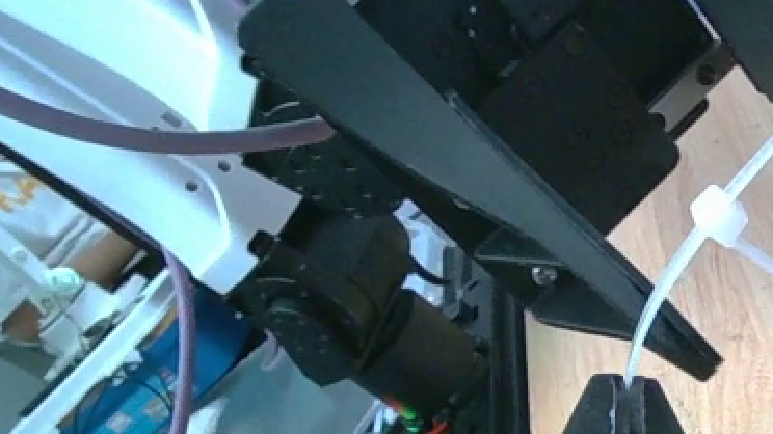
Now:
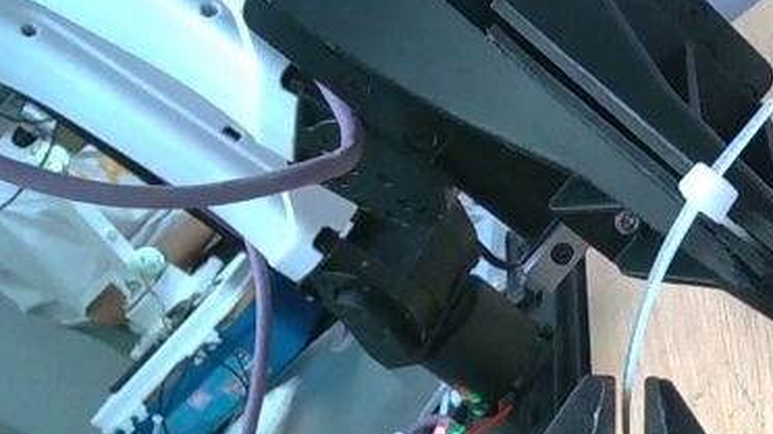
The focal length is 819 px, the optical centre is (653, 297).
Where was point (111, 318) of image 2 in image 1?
[25, 337]
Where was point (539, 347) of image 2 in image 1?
[475, 362]
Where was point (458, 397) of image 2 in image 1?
[392, 414]
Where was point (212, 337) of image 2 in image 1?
[134, 356]
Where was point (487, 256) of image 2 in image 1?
[421, 272]
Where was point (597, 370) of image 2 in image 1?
[534, 384]
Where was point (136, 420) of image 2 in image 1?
out of view
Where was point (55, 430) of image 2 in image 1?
out of view
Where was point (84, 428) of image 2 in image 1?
out of view
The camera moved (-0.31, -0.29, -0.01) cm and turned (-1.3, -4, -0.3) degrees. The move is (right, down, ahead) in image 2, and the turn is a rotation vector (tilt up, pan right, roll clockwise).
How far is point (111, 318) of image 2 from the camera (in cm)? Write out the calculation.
In image 1: (25, 337)
Lens distortion: too large to triangulate
Depth ≈ 132.1 cm
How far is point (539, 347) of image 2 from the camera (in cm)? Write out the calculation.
In image 1: (475, 362)
Lens distortion: small
Without the rotation = (475, 362) rotated by (1.3, 4, 0.3) degrees = (534, 342)
Shift in x = 534 - 539 = -5 px, too small to triangulate
Depth ≈ 49.9 cm
